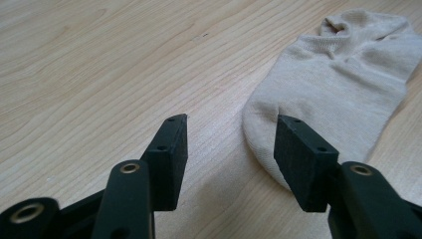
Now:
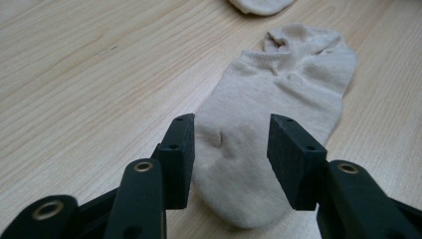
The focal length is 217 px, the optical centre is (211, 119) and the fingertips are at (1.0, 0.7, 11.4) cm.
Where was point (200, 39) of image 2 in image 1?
[287, 27]
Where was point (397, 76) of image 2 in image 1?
out of view
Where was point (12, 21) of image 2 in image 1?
[117, 13]
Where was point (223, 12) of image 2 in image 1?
[306, 2]
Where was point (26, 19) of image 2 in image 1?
[128, 11]
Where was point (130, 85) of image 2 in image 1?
[225, 68]
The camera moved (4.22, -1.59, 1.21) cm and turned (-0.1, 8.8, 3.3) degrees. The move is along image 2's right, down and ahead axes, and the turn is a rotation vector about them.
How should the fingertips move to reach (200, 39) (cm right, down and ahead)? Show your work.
In image 1: (287, 27)
Lens distortion: small
With the camera's turn undone = (287, 27) rotated by (0.1, -8.8, -3.3) degrees = (246, 27)
Disparity in x = 246 - 200 = 46 px
Pixels from centre = 246 - 211 = 35 px
Depth = (focal length * move right - pixels from centre * move ahead) / disparity = (217 * 4.22 - 35 * 1.21) / 46 = (915.74 - 42.35) / 46 = 873.39 / 46 = 19.0 cm
Right of the camera = (x - centre x) * depth / focal length = (200 - 211) * 19.0 / 217 = -1.0 cm
Down from the camera = (y - centre y) * depth / focal length = (39 - 119) * 19.0 / 217 = -7.0 cm
Offset = (right, down, depth) - fingertips = (-1.0, -7.0, 19.0) - (1.0, 0.7, 11.4) = (-2.0, -7.7, 7.6) cm
Would closing now pinch that exact spot? no
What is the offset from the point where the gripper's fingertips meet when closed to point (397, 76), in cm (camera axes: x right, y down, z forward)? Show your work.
In image 1: out of view, so can't triangulate
Depth: about 17.9 cm
Right of the camera: about 15.6 cm
Down from the camera: about -3.6 cm
Offset = (right, down, depth) - fingertips = (15.6, -3.6, 17.9) - (1.0, 0.7, 11.4) = (14.6, -4.3, 6.5) cm
Would closing now pinch that exact spot? no
